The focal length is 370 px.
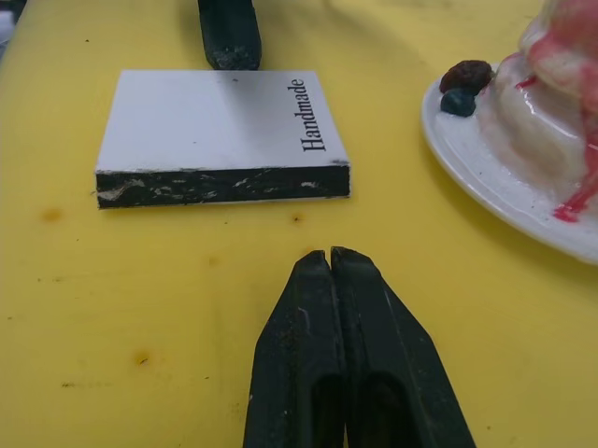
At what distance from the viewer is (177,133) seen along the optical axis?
0.134 meters

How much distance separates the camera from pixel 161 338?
9.6 centimetres

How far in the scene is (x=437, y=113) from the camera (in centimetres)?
15.0

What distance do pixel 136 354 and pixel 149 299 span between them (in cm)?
1.6

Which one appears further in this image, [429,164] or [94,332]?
[429,164]

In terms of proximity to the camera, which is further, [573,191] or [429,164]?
[429,164]

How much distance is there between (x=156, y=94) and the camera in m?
0.148

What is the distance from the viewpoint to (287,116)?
146 mm

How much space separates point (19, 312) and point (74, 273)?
0.016 metres

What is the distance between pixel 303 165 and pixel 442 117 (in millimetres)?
64

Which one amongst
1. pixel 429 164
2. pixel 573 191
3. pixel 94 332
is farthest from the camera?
pixel 429 164

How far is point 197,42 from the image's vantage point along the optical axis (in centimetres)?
19.1

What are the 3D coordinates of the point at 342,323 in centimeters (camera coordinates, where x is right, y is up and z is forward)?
(0.8, -1.9, 6.9)

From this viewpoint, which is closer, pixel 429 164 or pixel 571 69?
pixel 571 69

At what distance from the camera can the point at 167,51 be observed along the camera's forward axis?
183 mm

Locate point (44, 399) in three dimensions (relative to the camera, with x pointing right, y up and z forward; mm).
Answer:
(-60, -42, 85)

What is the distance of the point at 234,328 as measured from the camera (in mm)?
100

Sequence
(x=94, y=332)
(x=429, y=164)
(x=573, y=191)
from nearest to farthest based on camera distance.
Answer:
(x=94, y=332) < (x=573, y=191) < (x=429, y=164)

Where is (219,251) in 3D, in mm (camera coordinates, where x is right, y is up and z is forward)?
(-25, -9, 116)

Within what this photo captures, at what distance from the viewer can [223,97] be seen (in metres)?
0.151

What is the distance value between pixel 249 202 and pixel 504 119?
0.316ft

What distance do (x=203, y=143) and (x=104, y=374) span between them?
79 millimetres

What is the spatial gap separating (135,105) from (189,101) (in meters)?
0.021
